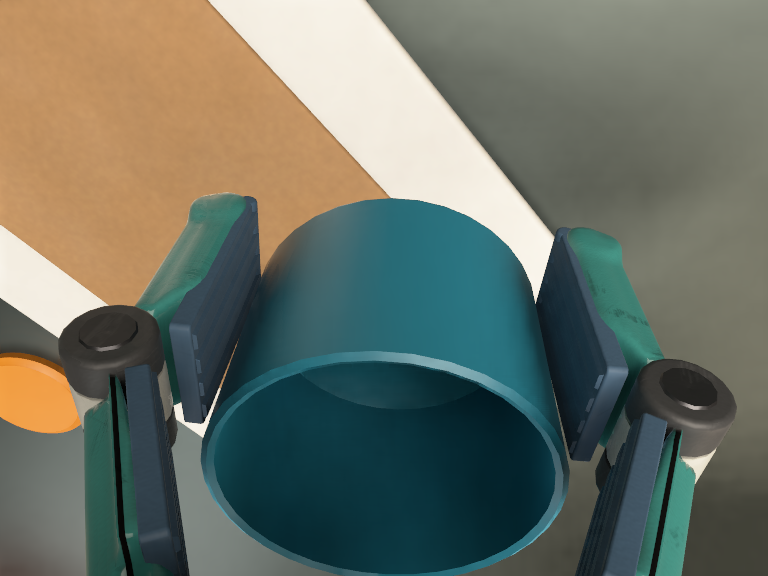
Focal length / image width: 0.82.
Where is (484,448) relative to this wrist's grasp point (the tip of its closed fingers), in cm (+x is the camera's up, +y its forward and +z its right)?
(-3.9, 1.6, 2.1)

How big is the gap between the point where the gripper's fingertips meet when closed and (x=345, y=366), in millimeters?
40

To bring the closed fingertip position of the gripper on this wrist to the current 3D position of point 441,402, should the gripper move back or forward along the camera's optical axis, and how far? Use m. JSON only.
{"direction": "forward", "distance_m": 0.037}

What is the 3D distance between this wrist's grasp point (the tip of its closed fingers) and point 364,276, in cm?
2.3

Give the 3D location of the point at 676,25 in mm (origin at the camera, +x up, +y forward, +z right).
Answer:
(121, 293, 135)

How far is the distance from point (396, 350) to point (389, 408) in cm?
8.0

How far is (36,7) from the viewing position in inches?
11.63

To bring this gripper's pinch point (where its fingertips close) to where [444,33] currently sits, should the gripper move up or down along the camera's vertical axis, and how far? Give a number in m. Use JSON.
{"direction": "up", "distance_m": 0.120}

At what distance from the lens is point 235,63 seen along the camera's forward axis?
1.003 ft

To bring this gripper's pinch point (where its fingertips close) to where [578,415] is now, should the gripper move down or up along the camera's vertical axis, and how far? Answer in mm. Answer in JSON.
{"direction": "down", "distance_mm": 23}

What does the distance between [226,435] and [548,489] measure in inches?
2.49

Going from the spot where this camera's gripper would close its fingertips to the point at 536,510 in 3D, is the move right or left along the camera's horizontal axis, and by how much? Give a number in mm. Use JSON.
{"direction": "right", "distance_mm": 27}

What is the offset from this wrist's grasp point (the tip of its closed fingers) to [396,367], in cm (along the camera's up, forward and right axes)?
(-2.2, 3.0, 0.0)

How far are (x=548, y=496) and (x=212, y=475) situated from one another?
0.063m

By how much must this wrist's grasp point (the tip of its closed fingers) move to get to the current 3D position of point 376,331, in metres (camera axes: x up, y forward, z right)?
(-0.008, -0.034, -0.005)

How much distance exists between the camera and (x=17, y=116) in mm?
329

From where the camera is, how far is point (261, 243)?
0.368m

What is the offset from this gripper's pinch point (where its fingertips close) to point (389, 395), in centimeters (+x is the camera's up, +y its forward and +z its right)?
(-3.0, 3.7, -0.2)

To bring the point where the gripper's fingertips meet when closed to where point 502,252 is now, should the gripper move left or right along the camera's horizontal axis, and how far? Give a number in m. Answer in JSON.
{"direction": "right", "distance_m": 0.022}

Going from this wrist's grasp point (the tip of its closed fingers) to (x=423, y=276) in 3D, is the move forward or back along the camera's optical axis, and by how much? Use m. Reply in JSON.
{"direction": "back", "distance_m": 0.021}
